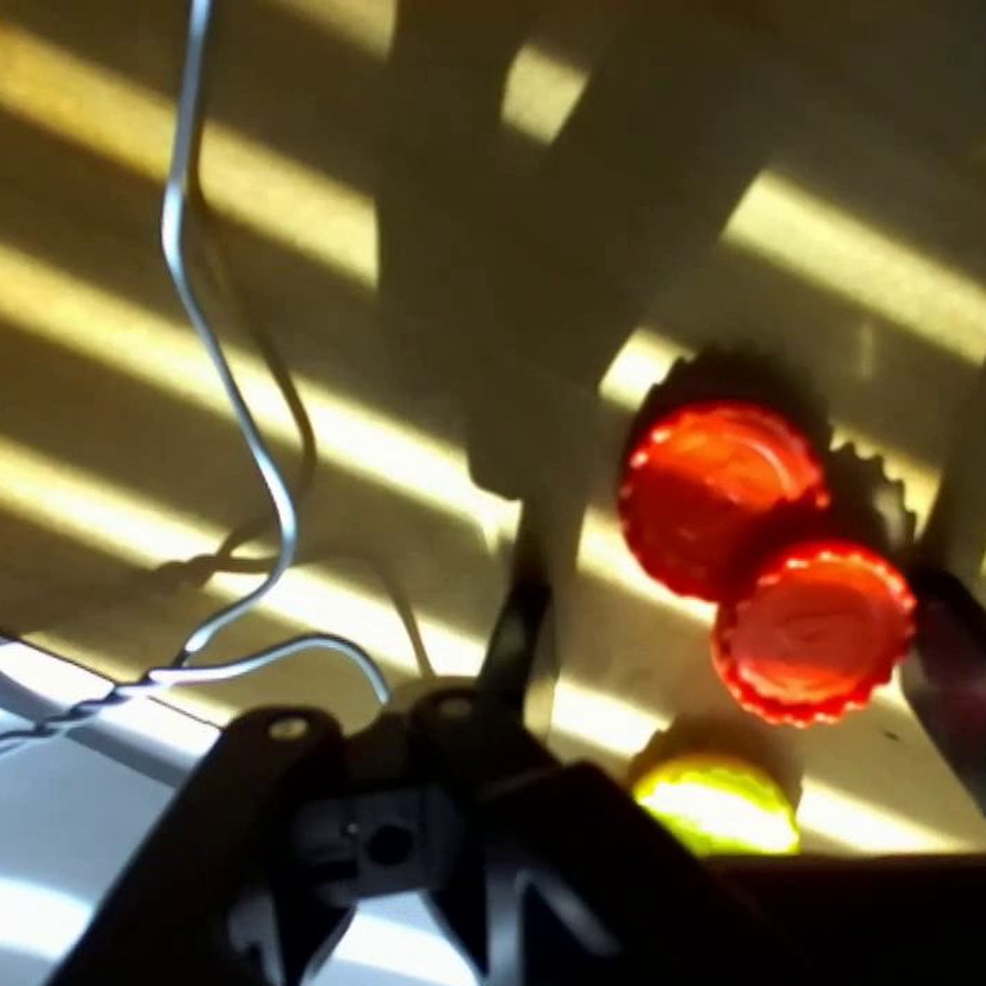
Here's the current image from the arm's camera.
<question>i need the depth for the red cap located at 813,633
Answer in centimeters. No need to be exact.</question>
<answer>Approximately 15 cm.</answer>
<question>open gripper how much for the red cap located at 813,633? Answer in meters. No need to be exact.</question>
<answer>Around 0.03 m, I'd say.</answer>
